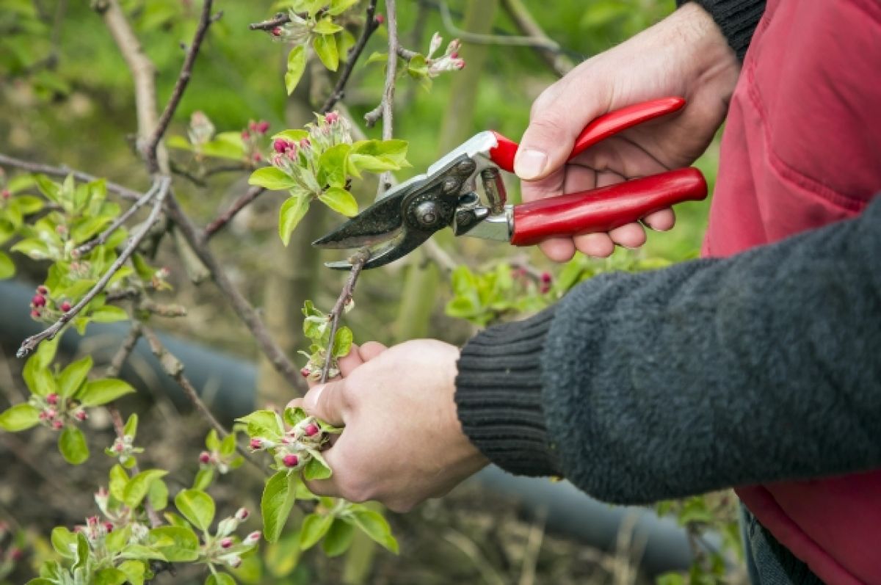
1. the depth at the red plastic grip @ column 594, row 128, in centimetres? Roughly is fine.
77 cm.
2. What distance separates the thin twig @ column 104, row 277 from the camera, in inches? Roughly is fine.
29 in.
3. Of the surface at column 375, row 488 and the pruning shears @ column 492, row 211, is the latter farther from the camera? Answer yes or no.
Yes.
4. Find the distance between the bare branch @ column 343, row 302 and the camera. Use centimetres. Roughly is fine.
68 cm.
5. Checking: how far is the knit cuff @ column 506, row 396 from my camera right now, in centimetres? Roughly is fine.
63 cm.
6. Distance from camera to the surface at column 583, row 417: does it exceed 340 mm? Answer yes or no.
Yes.
